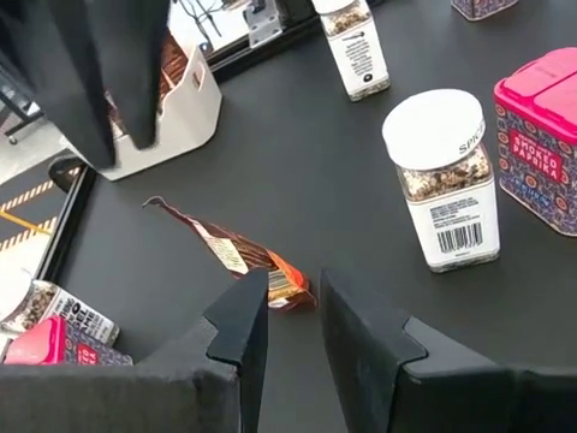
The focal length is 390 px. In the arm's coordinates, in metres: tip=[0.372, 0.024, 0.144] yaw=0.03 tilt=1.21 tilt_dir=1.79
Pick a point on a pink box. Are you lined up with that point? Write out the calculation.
Pink box: at (567, 100)
Where the gripper would land if it went straight down: below the image
Gap right in the image ≈ 0.125 m
Gap up in the image ≈ 0.108 m
Image right, in the arm's axes = (cos(yaw), sin(yaw)) = (cos(0.03), sin(0.03)) = (1.000, 0.030)
Image up, in the arm's axes = (-sin(yaw), cos(yaw)) = (-0.030, 1.000)
Move = gap right × image right + gap up × image up = 0.125 × (1.000, 0.030) + 0.108 × (-0.030, 1.000) = (0.122, 0.112) m
New position = tip + move = (0.372, 0.024) + (0.122, 0.112) = (0.494, 0.136) m
Length of the move = √(0.122² + 0.112²) = 0.166 m
Lined up (within 0.02 m)? 0.166 ≥ 0.02, so no
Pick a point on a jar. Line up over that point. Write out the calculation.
Jar: at (434, 124)
Where the gripper would land if it went straight down: below the image
Gap right in the image ≈ 0.063 m
Gap up in the image ≈ 0.099 m
Image right, in the arm's axes = (cos(yaw), sin(yaw)) = (cos(0.03), sin(0.03)) = (1.000, 0.030)
Image up, in the arm's axes = (-sin(yaw), cos(yaw)) = (-0.030, 1.000)
Move = gap right × image right + gap up × image up = 0.063 × (1.000, 0.030) + 0.099 × (-0.030, 1.000) = (0.060, 0.101) m
New position = tip + move = (0.372, 0.024) + (0.060, 0.101) = (0.432, 0.125) m
Length of the move = √(0.060² + 0.101²) = 0.117 m
Lined up already (within 0.02 m)? 0.117 ≥ 0.02, so no
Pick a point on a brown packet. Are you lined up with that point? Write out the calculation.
Brown packet: at (242, 256)
Where the gripper would land if it went straight down: below the image
Gap right in the image ≈ -0.061 m
Gap up in the image ≈ 0.093 m
Image right, in the arm's axes = (cos(yaw), sin(yaw)) = (cos(0.03), sin(0.03)) = (1.000, 0.030)
Image up, in the arm's axes = (-sin(yaw), cos(yaw)) = (-0.030, 1.000)
Move = gap right × image right + gap up × image up = -0.061 × (1.000, 0.030) + 0.093 × (-0.030, 1.000) = (-0.064, 0.091) m
New position = tip + move = (0.372, 0.024) + (-0.064, 0.091) = (0.308, 0.115) m
Length of the move = √((-0.064)² + 0.091²) = 0.111 m
Lined up (within 0.02 m)? 0.111 ≥ 0.02, so no
